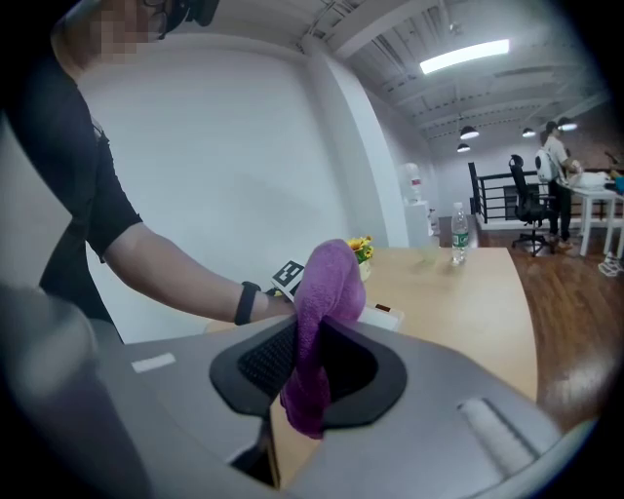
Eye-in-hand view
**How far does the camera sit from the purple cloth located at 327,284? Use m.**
0.106

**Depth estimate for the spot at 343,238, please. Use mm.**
1186

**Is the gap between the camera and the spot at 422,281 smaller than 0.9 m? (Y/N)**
Y.

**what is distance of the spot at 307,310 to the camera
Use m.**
0.098

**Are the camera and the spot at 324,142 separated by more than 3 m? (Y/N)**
N.

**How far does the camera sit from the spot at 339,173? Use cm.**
117.2

